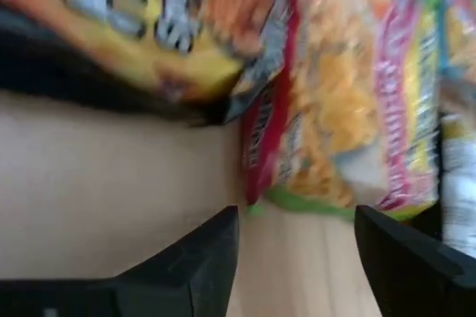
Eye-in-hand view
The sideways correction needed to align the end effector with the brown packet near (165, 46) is 41 mm to the left.
